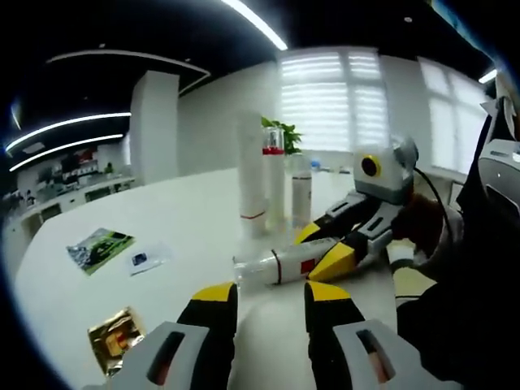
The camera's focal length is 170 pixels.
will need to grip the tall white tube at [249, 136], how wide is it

36 millimeters

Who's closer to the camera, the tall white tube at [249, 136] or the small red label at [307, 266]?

the small red label

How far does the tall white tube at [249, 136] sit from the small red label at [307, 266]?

177 millimeters

